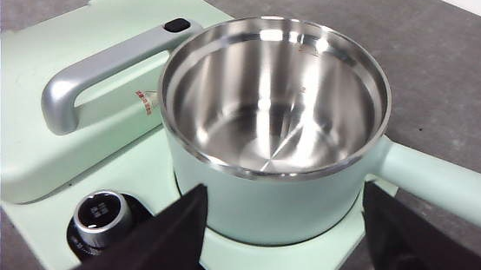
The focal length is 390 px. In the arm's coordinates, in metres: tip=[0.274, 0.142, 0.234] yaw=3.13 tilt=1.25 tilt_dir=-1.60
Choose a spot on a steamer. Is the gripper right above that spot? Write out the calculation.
Steamer: pixel (273, 125)
Spot straight below the gripper: below the picture
Error right in the picture: about -0.004 m
Error up in the picture: about 0.177 m
Picture right, in the arm's axes = (cos(yaw), sin(yaw)) = (cos(3.13), sin(3.13)) = (-1.000, 0.012)
Picture up, in the arm's axes = (-sin(yaw), cos(yaw)) = (-0.012, -1.000)
Move = error right * picture right + error up * picture up = -0.004 * (-1.000, 0.012) + 0.177 * (-0.012, -1.000) = (0.002, -0.177) m
Goal = tip + move = (0.274, 0.142) + (0.002, -0.177) = (0.276, -0.035) m
Distance to move = sqrt(0.002^2 + (-0.177)^2) = 0.177 m
Lined up (within 0.02 m)? 0.177 >= 0.02, so no
